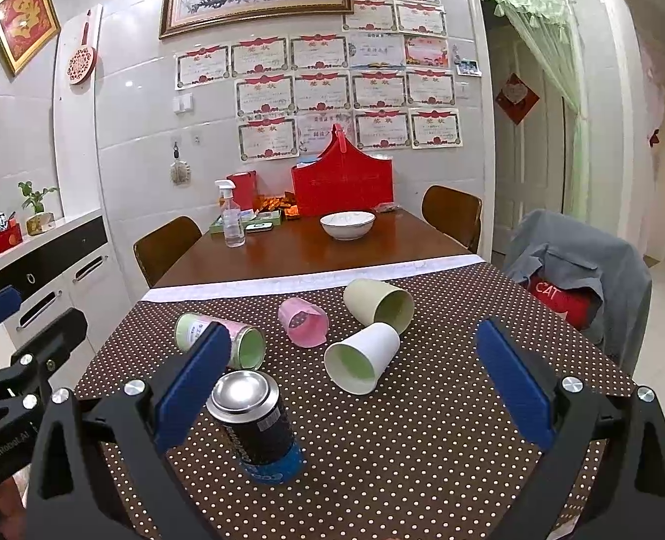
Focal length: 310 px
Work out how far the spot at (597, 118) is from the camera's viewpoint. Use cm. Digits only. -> 129.5
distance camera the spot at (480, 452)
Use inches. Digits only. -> 9.7
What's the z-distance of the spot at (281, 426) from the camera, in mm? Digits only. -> 233
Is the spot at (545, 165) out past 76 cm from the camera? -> yes
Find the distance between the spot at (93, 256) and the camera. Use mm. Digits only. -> 1193
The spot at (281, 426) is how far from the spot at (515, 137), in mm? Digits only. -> 2558
